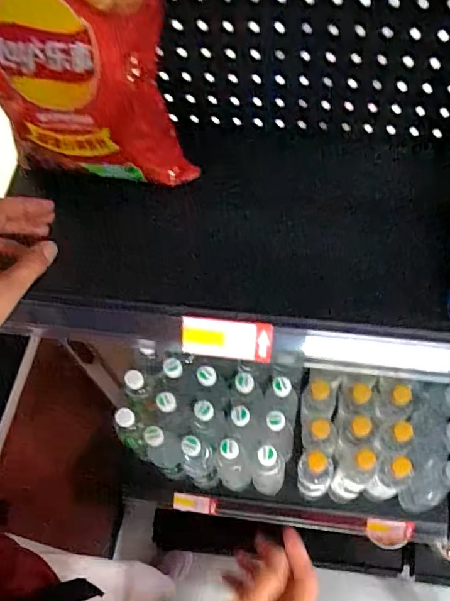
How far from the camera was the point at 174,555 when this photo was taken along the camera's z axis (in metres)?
1.17

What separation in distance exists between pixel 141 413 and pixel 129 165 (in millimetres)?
489

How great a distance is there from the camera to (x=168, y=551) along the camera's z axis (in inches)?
46.44

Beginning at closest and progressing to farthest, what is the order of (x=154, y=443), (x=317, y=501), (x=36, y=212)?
(x=36, y=212) → (x=154, y=443) → (x=317, y=501)

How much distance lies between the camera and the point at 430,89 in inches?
22.67

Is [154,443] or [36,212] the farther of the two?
[154,443]

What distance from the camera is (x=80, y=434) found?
0.96 metres

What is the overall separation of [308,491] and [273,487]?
0.07 m

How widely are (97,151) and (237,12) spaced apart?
0.19 metres

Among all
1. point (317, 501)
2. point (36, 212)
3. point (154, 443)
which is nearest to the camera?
point (36, 212)

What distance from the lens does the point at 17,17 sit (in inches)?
19.28

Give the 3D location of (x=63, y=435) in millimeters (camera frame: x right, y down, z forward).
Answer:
(-325, 285, 945)

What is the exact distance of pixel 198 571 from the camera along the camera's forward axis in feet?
3.81

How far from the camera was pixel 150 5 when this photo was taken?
20.22 inches

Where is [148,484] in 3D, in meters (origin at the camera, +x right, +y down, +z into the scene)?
(-0.163, 0.404, 0.968)

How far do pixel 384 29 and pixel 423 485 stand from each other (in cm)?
66.2

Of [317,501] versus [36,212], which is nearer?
[36,212]

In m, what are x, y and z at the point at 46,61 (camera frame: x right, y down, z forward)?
(-0.155, -0.194, 0.505)

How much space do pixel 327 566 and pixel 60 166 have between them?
109.6 cm

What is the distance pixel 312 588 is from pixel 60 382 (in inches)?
27.84

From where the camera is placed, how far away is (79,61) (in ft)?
1.65

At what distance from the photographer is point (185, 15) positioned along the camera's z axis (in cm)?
56.0
